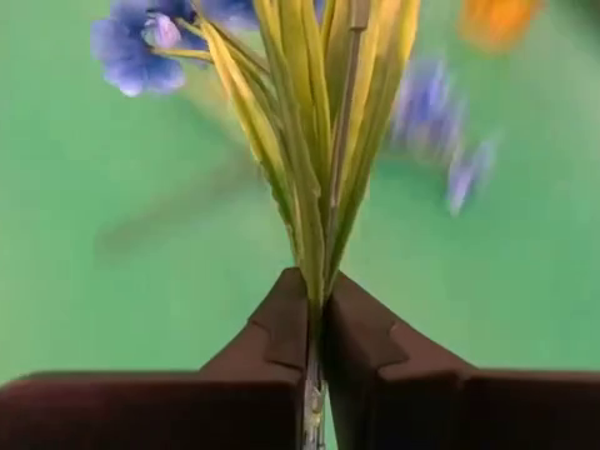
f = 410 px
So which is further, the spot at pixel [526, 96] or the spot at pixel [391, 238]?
The spot at pixel [526, 96].
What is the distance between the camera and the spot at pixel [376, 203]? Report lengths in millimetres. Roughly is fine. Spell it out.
Three hundred twenty-three millimetres.
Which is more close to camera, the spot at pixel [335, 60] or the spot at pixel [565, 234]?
The spot at pixel [335, 60].
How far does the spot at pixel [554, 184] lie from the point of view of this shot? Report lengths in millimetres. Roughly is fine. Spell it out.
Three hundred forty-three millimetres.
